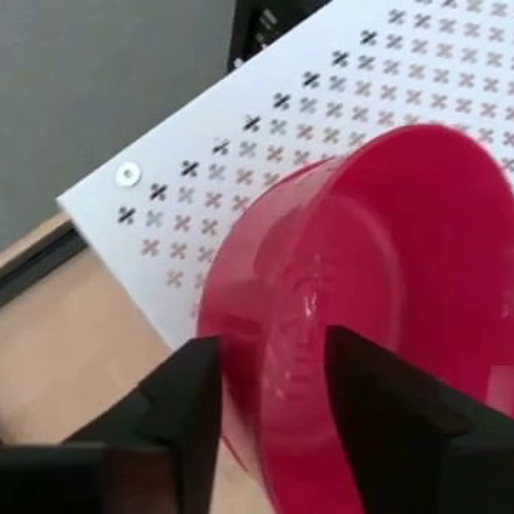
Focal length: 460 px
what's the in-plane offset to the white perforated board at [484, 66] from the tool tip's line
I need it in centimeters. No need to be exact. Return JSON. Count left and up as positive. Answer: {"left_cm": -10, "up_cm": 7}
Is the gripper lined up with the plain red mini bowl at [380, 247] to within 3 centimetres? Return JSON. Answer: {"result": false}
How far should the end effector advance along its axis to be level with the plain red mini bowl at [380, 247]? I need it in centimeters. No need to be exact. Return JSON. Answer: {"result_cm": 5}
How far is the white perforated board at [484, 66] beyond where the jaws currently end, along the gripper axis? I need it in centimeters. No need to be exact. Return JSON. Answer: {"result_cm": 11}
